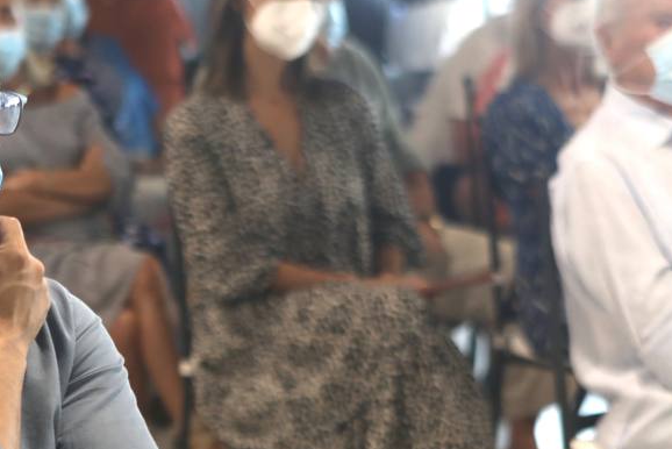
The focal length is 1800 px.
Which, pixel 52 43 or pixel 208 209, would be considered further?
pixel 52 43

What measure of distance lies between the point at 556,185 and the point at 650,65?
0.96 feet

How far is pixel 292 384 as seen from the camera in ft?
11.8

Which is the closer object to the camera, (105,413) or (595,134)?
(105,413)

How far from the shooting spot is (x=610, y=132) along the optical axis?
3.29 m

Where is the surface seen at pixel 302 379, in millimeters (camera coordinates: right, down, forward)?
(-66, 310, 3590)

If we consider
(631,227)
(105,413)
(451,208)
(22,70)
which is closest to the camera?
(105,413)

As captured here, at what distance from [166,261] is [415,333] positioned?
4.64ft

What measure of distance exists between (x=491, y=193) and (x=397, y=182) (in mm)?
214

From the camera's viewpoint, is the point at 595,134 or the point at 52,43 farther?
the point at 52,43

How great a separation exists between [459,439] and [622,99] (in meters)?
0.74

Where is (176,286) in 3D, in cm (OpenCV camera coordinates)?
(-36, 14, 401)

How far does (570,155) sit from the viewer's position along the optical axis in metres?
3.26

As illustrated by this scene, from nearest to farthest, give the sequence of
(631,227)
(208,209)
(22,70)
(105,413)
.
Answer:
(105,413) → (631,227) → (208,209) → (22,70)

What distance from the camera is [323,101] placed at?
12.9 ft

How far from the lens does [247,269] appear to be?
369 centimetres

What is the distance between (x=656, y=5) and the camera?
3386mm

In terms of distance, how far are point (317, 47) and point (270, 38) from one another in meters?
1.05

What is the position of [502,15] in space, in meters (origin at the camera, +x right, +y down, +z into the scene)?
(0.50, -0.63, 5.48)

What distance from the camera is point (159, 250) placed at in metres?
4.64

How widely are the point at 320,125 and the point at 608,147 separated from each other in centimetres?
84

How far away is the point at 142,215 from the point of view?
552 centimetres

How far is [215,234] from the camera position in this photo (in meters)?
3.70
